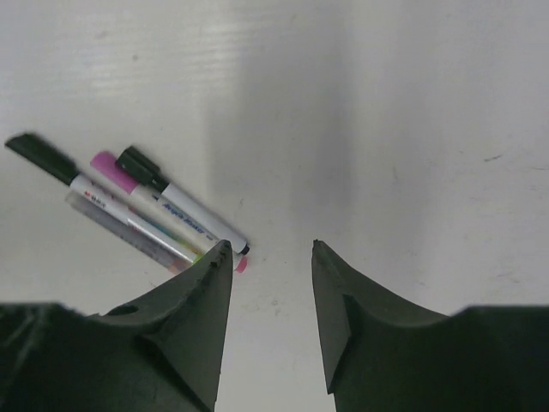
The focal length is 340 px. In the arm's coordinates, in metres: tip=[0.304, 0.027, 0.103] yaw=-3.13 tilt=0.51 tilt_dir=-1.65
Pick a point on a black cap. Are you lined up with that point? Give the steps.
Black cap: at (27, 145)
Going straight down, the gripper lands at: (267, 189)
Offset right in the picture ≈ -0.146 m
Offset up in the picture ≈ 0.033 m
Picture right, in the arm's axes = (cos(yaw), sin(yaw)) = (cos(-3.13), sin(-3.13)) = (-1.000, -0.012)
Picture up, in the arm's axes = (-sin(yaw), cos(yaw)) = (0.012, -1.000)
Move = offset right · picture right + offset up · picture up = -0.146 · (-1.000, -0.012) + 0.033 · (0.012, -1.000) = (0.146, -0.031) m
Target = tip + move = (0.304, 0.027) + (0.146, -0.031) = (0.450, -0.004) m
Distance to move = √(0.146² + (-0.031)²) = 0.149 m
Lined up (within 0.02 m)? 0.149 ≥ 0.02, so no
